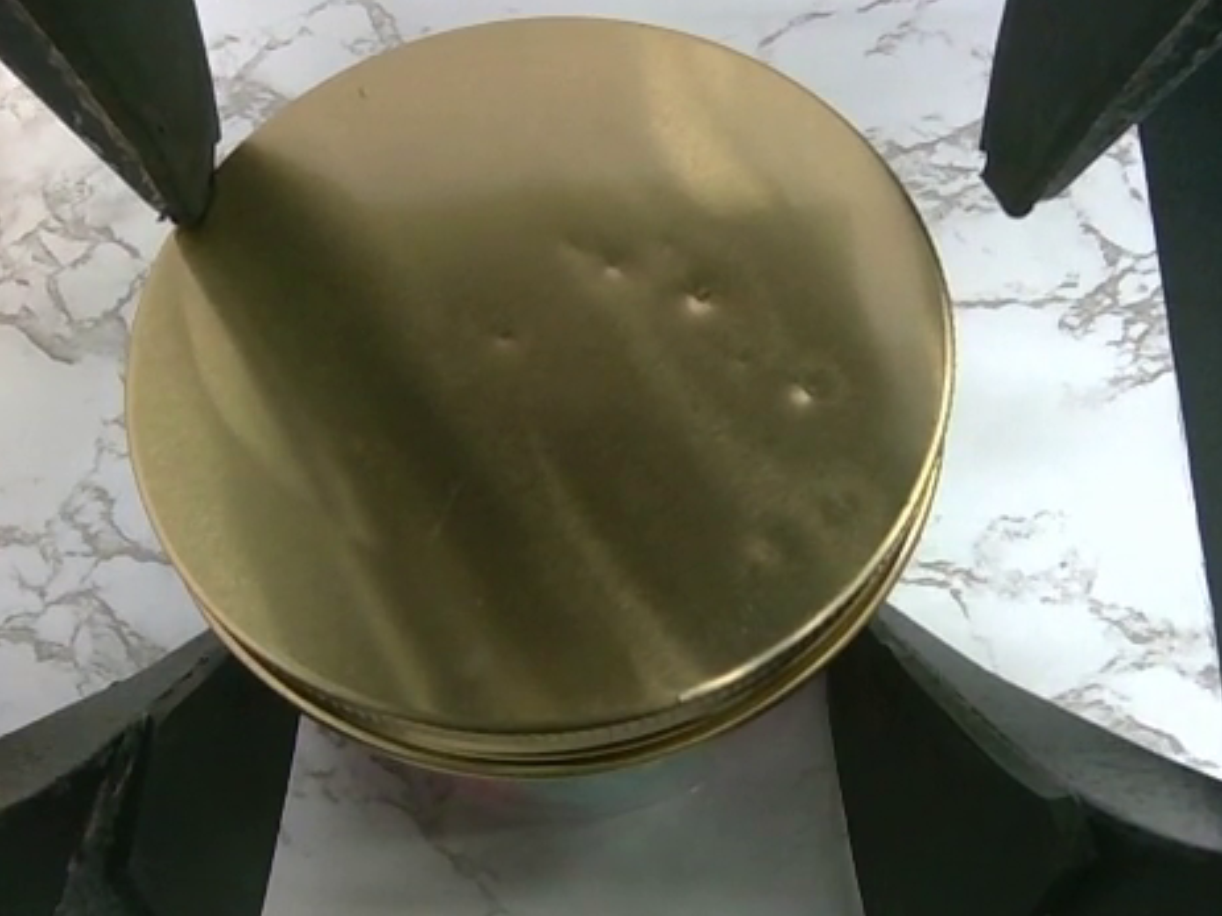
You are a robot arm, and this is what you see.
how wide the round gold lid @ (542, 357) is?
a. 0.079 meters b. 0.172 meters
a
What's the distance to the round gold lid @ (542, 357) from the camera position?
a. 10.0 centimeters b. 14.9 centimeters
a
